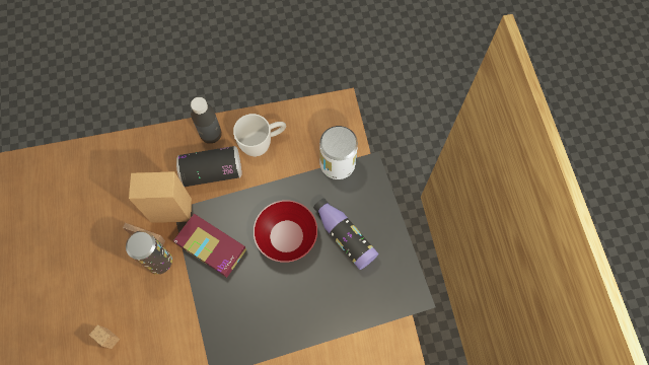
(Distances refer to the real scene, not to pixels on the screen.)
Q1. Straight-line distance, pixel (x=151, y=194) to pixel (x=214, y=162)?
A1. Roughly 15.9 cm

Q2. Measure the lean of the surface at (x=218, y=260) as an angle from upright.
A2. Roughly 90°

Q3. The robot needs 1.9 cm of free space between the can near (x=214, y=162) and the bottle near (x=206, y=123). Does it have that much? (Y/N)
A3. Y

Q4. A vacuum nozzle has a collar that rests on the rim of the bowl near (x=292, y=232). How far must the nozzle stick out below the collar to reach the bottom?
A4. Roughly 4.1 cm

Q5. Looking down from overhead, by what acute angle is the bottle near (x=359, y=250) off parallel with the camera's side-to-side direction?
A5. Roughly 51°

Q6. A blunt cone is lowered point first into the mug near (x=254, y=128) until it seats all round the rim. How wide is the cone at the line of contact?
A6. Roughly 7.0 cm

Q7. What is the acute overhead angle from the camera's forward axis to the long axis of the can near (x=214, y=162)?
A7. Roughly 80°

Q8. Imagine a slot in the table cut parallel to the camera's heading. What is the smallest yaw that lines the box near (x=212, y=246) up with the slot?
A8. Roughly 57°

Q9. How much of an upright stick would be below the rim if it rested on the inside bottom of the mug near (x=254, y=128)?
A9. Roughly 5.6 cm

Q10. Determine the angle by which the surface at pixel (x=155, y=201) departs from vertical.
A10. Roughly 2°

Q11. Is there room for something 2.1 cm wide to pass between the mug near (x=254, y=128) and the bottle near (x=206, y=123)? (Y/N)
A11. Y

